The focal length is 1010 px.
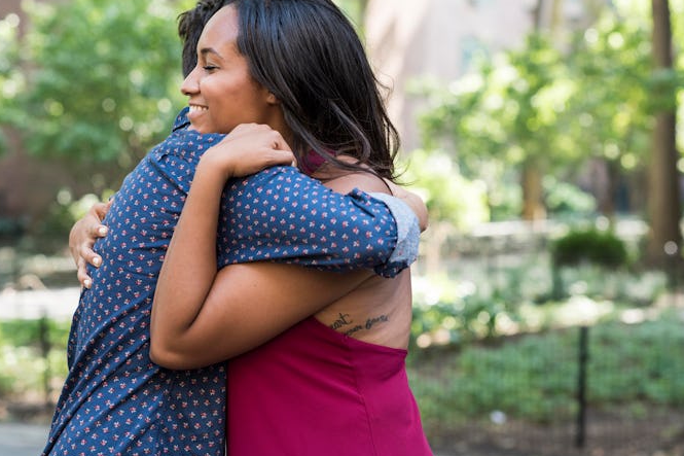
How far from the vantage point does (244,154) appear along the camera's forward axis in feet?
6.07

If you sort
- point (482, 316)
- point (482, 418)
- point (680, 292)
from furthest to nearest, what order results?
point (680, 292), point (482, 316), point (482, 418)

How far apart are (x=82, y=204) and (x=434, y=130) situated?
9745 millimetres

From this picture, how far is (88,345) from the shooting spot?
1.92m

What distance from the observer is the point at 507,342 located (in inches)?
508

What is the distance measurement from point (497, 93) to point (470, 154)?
440 centimetres

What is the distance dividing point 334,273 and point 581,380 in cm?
693

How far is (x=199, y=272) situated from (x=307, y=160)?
36 centimetres

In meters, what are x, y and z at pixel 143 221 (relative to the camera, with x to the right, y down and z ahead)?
(-0.38, -0.01, 1.93)

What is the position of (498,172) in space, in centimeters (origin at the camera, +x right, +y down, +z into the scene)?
(517, -184, 3325)

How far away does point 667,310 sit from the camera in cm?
1546

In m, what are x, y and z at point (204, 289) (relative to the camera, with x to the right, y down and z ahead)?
(-0.25, 0.11, 1.86)

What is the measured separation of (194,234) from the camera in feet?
6.05

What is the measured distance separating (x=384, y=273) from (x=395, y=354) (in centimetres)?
25

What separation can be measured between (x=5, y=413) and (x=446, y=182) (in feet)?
51.3

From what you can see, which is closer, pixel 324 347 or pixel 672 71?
pixel 324 347

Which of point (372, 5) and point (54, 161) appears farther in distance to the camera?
point (372, 5)

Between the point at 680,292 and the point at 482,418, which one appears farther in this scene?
the point at 680,292

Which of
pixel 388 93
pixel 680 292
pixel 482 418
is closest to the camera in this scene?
pixel 388 93

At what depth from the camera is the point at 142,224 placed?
1927 mm

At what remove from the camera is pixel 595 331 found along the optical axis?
12.8m

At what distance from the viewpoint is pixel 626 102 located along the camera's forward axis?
17.5 m

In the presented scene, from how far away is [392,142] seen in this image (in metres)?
2.34
